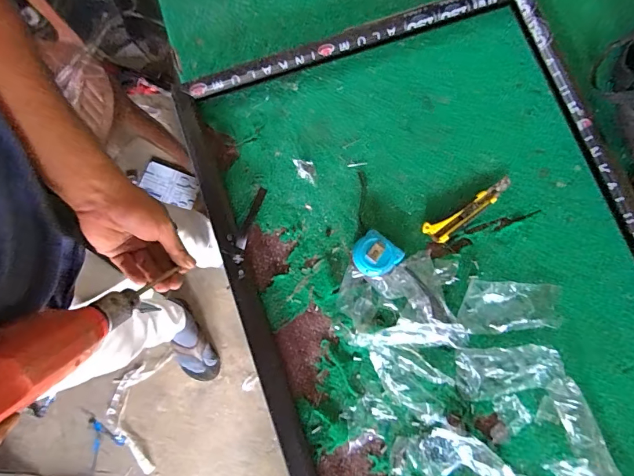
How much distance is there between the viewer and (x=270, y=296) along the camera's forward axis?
0.642 meters

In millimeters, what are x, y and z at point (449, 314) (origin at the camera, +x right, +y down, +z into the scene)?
(201, 117, 602)

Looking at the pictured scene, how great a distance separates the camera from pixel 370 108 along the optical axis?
0.712 metres

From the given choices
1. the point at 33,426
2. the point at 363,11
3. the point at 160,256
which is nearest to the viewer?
the point at 160,256

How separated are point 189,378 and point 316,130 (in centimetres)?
93.2

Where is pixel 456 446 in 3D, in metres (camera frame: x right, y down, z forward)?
(0.201, 0.298, 0.569)

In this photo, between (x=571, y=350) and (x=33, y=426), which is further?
(x=33, y=426)

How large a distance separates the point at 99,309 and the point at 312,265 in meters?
0.343

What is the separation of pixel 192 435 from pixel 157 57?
1.290 meters

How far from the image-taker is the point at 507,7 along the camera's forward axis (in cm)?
71.9

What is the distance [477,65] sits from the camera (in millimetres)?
724

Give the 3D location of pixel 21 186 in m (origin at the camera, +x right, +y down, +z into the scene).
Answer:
(-0.261, -0.046, 0.351)

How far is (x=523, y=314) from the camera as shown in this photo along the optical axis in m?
0.620

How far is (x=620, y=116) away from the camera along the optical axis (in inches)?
25.63

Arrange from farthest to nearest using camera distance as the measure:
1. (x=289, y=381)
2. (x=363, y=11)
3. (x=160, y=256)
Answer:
(x=363, y=11)
(x=289, y=381)
(x=160, y=256)

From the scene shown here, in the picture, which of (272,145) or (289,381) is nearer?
(289,381)

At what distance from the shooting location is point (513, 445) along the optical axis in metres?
0.610

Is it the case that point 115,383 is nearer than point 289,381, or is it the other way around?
point 289,381

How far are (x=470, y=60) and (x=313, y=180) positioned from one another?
0.367 metres

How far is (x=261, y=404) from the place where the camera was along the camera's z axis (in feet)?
4.028

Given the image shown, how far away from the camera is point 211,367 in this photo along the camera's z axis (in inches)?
48.52

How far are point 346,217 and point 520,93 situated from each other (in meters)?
0.398

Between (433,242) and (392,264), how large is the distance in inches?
3.45
